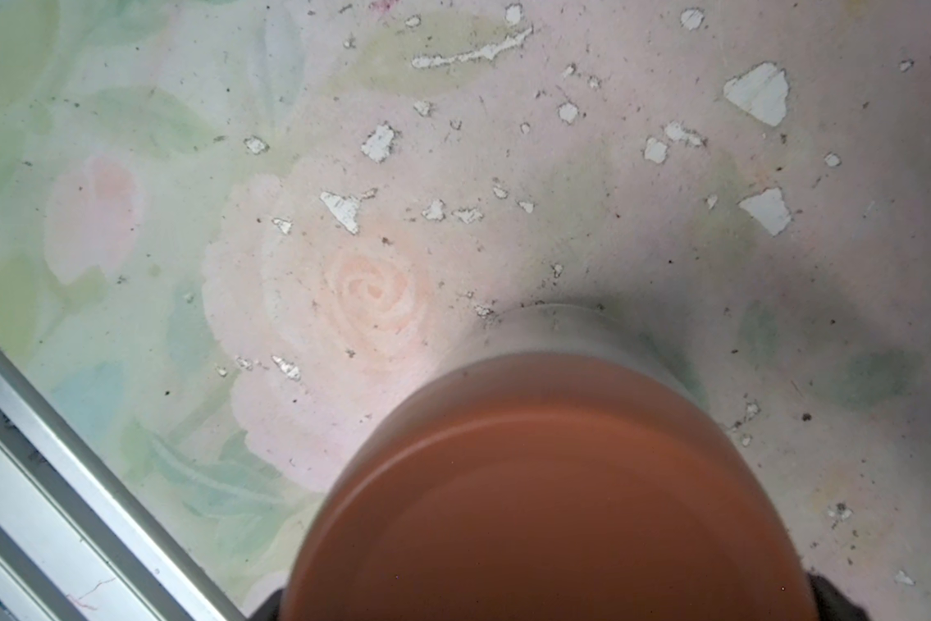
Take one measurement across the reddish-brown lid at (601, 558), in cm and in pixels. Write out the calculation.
Physical size ≈ 6.7 cm
Edge pixels: (298, 558), (796, 558)
Size in pixels = 796 - 298 = 498 px
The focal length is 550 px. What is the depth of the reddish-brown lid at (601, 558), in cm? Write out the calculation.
Distance = focal length × physical size / size in pixels = 550 × 6.7 / 498 = 7.4 cm
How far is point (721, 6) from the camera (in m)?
0.181
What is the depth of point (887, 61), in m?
0.181
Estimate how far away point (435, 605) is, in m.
0.075
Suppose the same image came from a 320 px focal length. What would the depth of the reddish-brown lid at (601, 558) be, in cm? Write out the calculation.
Distance = focal length × physical size / size in pixels = 320 × 6.7 / 498 = 4.3 cm
